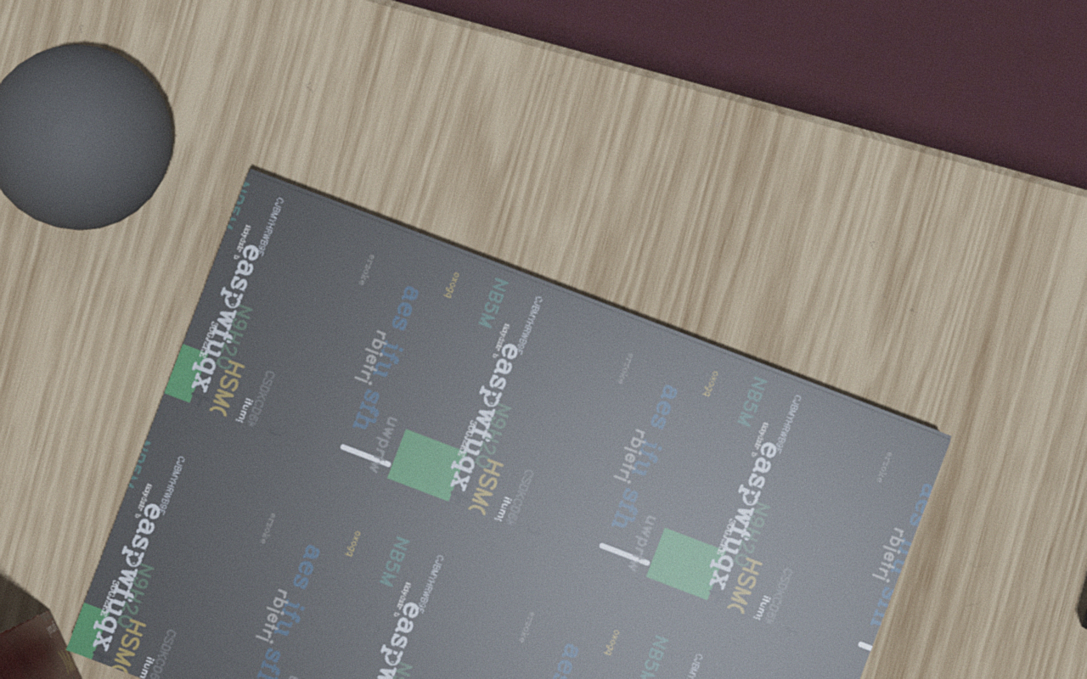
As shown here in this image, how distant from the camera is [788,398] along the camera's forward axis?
516 mm

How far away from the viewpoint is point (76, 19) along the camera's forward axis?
1.748ft

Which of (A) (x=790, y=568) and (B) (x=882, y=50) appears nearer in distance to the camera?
(A) (x=790, y=568)

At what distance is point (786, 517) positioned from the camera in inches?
20.33

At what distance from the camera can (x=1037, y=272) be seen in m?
0.533

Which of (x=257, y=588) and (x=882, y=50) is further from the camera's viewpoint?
(x=882, y=50)

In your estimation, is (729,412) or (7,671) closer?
(7,671)

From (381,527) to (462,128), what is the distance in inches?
3.86

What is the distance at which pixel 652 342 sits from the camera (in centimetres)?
51.6

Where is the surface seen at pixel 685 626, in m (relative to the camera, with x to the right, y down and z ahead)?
(0.033, 0.067, 0.516)

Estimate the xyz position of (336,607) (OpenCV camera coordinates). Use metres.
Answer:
(-0.048, 0.063, 0.516)

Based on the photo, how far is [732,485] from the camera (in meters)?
0.516

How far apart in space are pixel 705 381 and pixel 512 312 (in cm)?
4.8

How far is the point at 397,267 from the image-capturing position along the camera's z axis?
1.694 ft

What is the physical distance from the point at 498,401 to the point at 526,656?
0.060 metres

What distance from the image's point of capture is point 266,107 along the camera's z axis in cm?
53.3

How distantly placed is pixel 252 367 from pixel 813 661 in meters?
0.148
